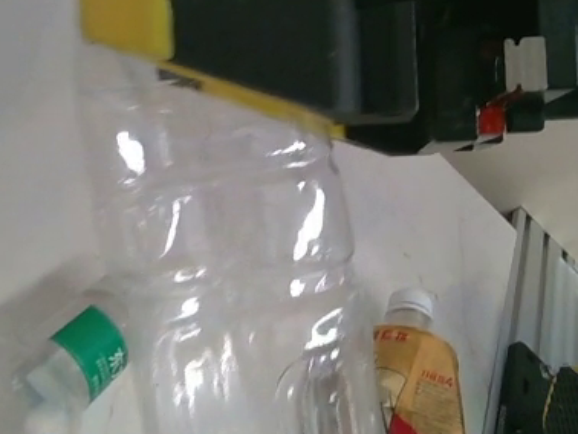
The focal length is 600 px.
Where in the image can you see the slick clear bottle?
(225, 269)

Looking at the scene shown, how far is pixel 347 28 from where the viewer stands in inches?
4.14

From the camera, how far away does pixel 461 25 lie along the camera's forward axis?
0.394 feet

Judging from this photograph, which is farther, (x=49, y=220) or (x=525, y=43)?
(x=49, y=220)

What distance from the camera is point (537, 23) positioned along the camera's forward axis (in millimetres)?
103

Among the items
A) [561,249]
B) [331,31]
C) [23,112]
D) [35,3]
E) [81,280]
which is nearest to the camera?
[331,31]

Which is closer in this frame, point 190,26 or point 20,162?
point 190,26

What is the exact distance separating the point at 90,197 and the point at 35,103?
72 millimetres

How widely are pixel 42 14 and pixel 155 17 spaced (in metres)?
0.34

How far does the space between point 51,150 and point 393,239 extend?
29.3cm

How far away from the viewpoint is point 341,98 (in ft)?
0.34

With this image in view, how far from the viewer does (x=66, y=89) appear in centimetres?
38.1

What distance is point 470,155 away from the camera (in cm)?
70.0

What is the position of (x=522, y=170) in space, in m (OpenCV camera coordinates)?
(0.258, -0.053, 0.688)

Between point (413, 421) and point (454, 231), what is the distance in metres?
0.29

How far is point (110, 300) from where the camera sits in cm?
27.6

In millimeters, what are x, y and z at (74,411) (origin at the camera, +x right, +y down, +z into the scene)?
(-103, 93, 285)

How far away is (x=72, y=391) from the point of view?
9.54 inches
